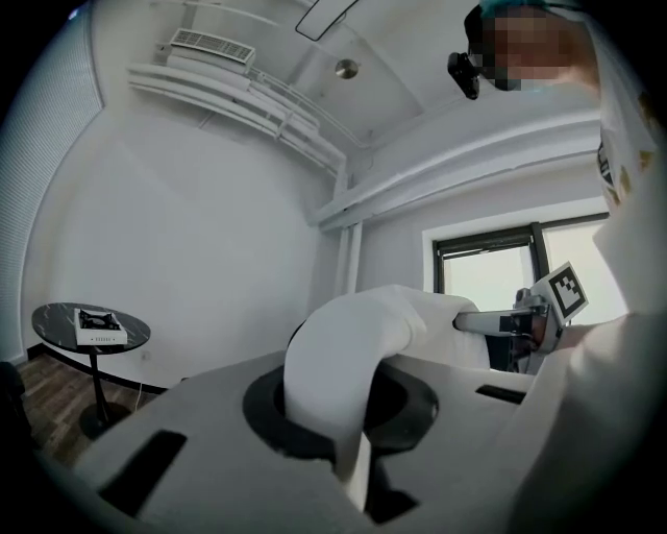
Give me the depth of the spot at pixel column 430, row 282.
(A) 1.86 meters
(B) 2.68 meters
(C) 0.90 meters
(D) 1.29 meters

D

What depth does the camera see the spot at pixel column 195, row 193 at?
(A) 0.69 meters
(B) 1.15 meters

B

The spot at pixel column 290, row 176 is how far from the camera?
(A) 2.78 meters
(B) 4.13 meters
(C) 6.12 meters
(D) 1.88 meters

D

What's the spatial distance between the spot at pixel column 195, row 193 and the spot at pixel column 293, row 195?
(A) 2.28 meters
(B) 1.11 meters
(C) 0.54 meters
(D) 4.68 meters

B

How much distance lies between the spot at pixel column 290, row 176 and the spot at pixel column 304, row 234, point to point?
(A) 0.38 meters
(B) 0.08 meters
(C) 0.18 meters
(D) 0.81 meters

D

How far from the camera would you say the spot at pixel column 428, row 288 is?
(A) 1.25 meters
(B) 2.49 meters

A

